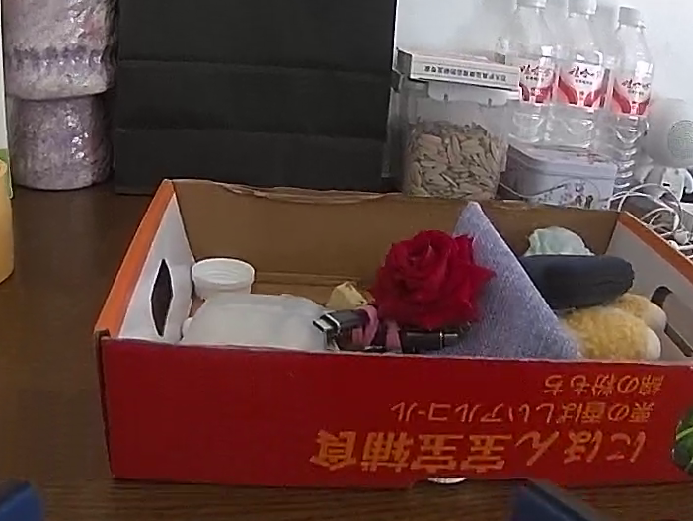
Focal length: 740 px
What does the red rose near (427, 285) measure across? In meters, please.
roughly 0.054 m
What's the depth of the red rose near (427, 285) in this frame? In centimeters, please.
roughly 35.3 cm
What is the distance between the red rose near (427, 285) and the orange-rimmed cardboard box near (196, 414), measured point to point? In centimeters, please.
roughly 13.3 cm
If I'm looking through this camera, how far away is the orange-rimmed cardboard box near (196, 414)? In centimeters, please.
roughly 29.2 cm
